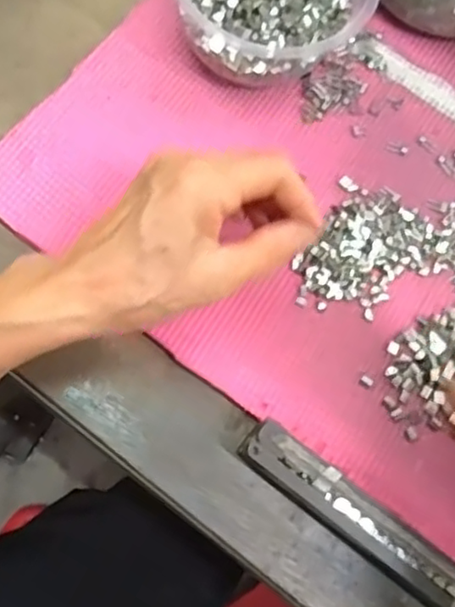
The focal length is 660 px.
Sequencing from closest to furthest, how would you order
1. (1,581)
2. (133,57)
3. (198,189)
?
(198,189) → (133,57) → (1,581)

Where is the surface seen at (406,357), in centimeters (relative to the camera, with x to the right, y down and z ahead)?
(9.7, 2.9, 36.7)

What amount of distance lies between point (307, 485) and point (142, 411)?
9.5 centimetres

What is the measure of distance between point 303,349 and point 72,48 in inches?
9.19

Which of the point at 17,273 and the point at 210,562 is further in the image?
the point at 210,562

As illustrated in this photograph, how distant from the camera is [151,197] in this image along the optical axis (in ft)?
0.923

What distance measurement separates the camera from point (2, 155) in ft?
1.184

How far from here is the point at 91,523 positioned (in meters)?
0.566

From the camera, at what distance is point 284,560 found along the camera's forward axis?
343 millimetres

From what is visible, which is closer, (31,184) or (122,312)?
(122,312)

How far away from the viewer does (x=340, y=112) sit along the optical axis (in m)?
0.404

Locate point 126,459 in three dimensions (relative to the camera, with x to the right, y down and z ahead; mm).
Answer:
(-54, 84, 347)

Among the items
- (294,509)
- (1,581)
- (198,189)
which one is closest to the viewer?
(198,189)

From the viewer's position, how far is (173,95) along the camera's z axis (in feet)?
1.286

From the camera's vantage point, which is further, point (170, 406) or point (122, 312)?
point (170, 406)

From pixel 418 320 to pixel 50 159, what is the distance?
22.5 centimetres

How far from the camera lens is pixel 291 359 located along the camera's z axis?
1.183 feet

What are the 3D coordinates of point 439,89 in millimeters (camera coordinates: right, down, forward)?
(131, -133, 421)

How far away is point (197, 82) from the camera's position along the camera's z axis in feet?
1.301

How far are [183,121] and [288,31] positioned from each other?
0.076m

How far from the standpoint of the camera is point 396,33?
42.5 centimetres

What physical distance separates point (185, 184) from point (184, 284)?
4.3 centimetres

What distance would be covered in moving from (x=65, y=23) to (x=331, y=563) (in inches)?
13.90
